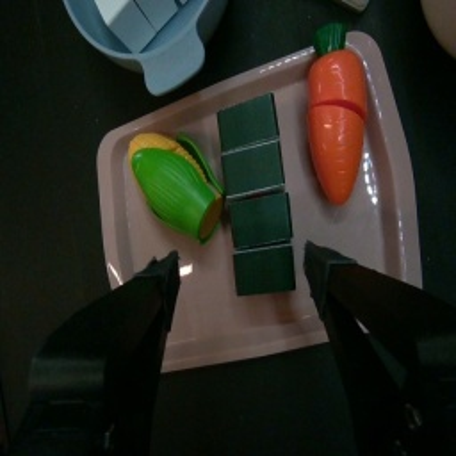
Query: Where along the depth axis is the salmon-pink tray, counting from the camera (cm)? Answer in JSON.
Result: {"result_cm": 21.9}
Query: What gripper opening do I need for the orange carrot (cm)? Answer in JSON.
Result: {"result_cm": 3.4}
